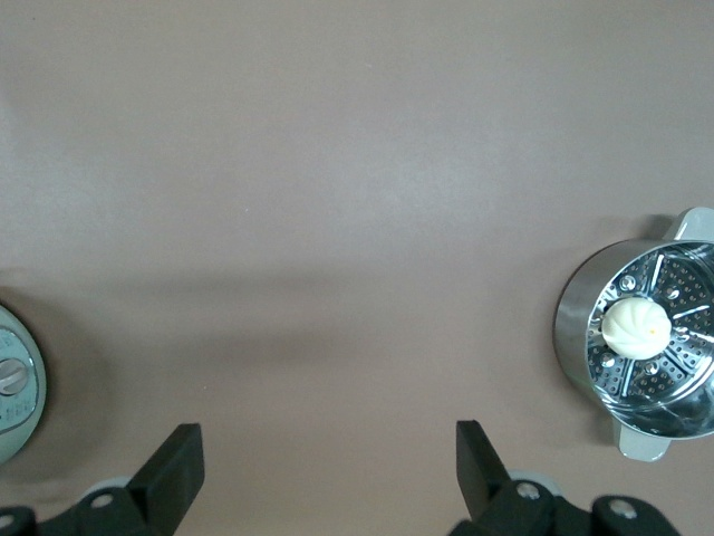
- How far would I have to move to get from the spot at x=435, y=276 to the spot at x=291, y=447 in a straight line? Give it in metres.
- 0.300 m.
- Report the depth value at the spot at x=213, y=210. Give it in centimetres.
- 54.4 cm.
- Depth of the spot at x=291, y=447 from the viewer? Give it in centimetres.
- 58.1 cm.
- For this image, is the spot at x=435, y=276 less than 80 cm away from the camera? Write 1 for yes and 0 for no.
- 1
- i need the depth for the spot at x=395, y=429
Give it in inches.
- 22.9 in.
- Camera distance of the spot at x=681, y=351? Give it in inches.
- 21.8 in.
